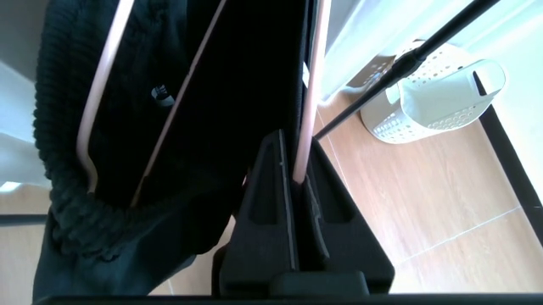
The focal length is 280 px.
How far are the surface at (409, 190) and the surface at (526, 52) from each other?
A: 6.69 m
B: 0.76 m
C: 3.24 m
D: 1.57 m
B
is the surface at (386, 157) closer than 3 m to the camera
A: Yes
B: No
A
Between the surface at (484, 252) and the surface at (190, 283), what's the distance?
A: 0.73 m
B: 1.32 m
B
